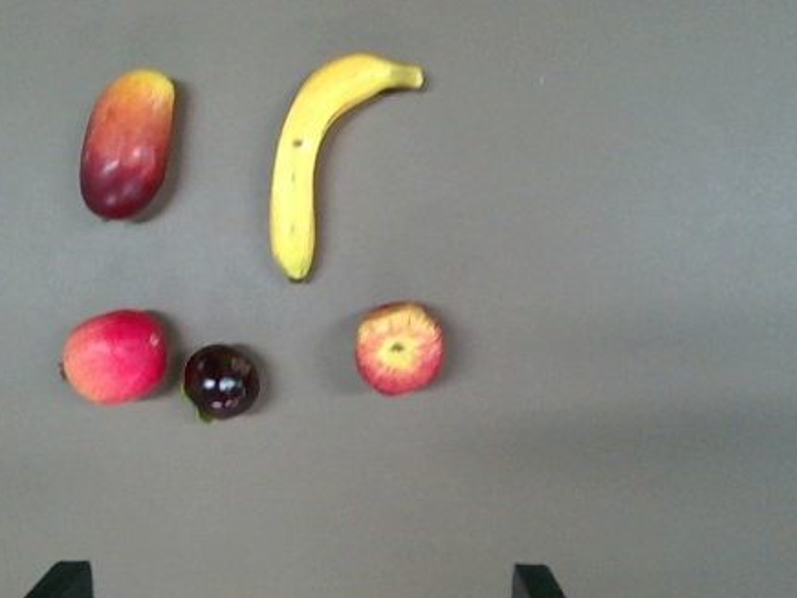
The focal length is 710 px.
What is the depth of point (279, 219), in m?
0.552
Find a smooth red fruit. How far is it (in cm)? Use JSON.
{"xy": [127, 136], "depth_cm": 54.2}
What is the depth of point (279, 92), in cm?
58.3
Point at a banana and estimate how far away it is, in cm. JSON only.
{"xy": [354, 77], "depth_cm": 54.8}
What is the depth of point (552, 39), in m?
0.562
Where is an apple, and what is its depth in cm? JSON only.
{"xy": [400, 334], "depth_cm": 52.6}
